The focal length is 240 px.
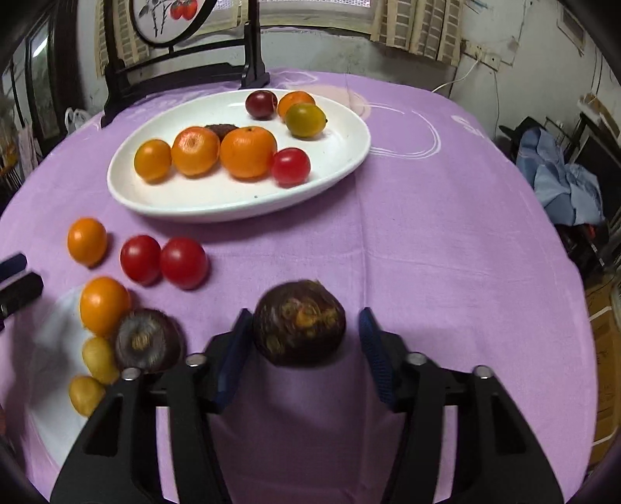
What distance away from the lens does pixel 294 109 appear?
0.209 metres

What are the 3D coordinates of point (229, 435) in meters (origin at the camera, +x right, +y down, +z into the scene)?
(-0.038, 0.088, 0.086)

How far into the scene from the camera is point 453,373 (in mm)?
70

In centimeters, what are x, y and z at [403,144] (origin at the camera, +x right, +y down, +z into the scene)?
(10.6, -12.2, 23.1)

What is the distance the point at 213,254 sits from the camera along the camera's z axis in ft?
0.483

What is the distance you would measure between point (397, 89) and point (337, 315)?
459 mm

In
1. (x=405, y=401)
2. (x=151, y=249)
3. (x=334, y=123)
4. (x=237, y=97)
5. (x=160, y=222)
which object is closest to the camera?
(x=405, y=401)

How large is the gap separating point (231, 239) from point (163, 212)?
0.051 m

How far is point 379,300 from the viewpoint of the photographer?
0.131 meters

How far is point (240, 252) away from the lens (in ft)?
0.489

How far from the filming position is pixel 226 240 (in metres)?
0.154

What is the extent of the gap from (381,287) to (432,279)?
1.44 inches

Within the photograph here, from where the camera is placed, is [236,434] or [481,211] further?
[481,211]

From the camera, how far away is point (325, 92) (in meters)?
0.308

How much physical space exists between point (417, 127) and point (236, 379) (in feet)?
1.073

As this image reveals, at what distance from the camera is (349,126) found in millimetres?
220

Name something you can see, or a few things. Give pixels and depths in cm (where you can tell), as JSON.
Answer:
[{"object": "dark round fruit", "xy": [299, 324], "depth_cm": 10.2}, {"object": "orange tomato", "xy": [104, 306]}, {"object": "red tomatoes", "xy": [162, 262], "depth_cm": 11.8}, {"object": "black stand", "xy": [174, 57]}, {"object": "plate", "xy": [217, 202]}]
